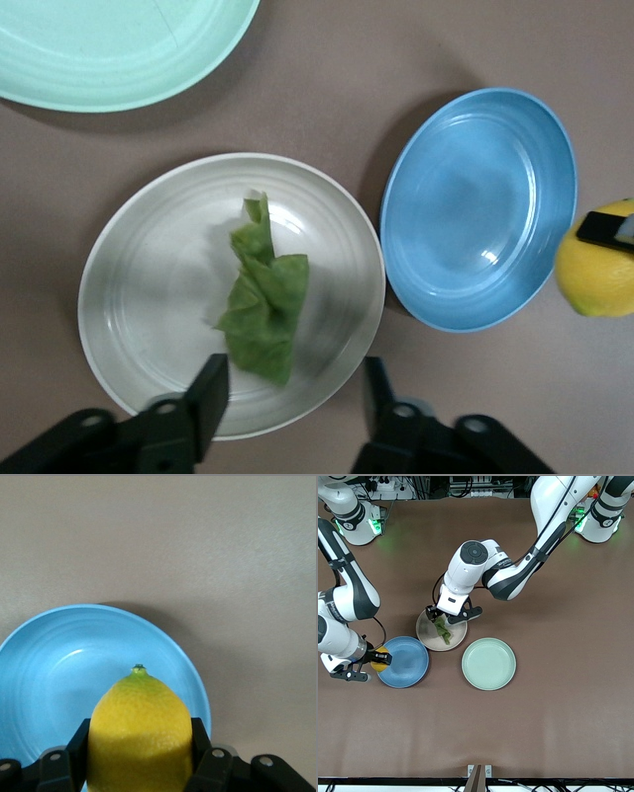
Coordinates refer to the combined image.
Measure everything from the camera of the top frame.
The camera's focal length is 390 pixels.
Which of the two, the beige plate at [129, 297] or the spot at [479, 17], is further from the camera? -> the spot at [479, 17]
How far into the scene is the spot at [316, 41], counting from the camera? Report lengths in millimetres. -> 246 millimeters
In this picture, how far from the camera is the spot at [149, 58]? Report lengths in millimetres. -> 208 millimeters
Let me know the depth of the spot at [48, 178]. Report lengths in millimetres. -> 212 millimeters
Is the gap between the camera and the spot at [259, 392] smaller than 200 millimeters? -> no
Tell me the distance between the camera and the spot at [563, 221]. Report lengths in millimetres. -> 336 millimeters
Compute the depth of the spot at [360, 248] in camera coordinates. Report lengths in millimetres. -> 273 millimeters
